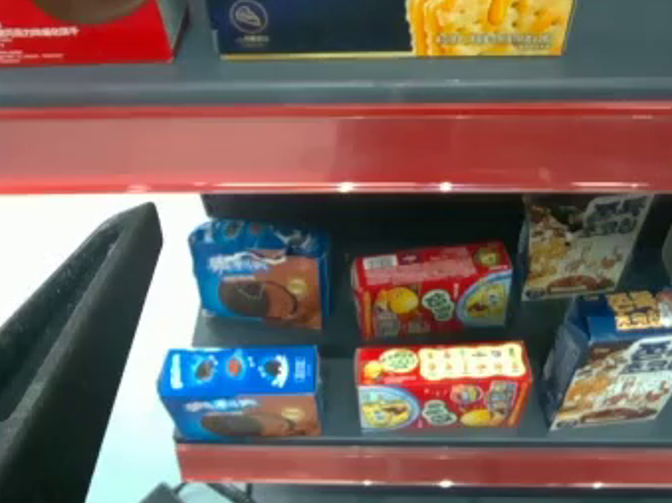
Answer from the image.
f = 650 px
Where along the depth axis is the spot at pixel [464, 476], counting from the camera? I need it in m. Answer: Approximately 0.613m.
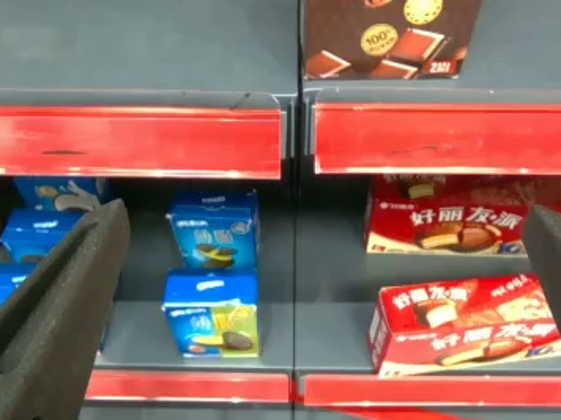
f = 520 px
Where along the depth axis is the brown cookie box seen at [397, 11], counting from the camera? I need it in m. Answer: Approximately 0.268m.
